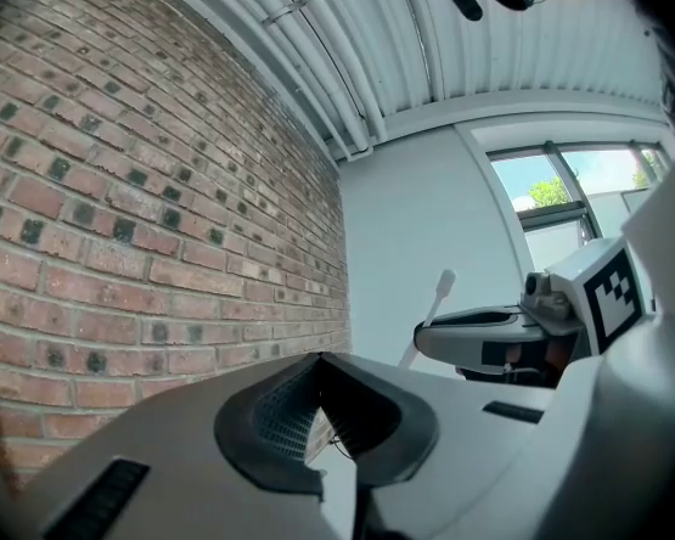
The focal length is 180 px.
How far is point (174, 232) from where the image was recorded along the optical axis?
29.7 cm

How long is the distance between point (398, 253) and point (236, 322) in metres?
1.019

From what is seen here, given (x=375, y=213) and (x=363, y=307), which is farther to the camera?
(x=375, y=213)

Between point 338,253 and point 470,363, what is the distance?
106.3cm

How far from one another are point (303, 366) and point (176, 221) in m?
0.420

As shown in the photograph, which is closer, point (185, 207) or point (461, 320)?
point (461, 320)

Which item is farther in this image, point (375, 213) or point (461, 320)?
point (375, 213)

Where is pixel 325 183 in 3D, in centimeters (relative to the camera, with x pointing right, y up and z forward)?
(-7.5, 58.2, 115.6)

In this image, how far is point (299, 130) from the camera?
0.936 metres

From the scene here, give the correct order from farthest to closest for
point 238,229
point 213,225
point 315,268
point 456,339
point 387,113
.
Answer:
point 387,113
point 315,268
point 238,229
point 213,225
point 456,339

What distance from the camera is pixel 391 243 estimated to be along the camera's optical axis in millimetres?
1199

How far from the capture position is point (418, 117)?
1172mm

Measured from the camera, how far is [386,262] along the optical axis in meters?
1.189

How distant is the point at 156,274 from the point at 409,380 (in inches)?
16.48

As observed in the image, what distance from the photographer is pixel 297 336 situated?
2.114 feet

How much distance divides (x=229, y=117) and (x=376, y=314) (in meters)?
1.216

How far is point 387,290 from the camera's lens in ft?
3.764

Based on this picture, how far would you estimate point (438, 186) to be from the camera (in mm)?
1138

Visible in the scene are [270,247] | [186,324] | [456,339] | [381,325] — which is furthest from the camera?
[381,325]

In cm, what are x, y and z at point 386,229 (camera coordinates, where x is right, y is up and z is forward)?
(33.6, 27.8, 123.6)

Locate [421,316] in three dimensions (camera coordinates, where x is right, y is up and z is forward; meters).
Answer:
(0.494, -0.274, 1.028)

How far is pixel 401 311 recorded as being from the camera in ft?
3.545

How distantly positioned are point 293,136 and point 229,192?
26.05 inches
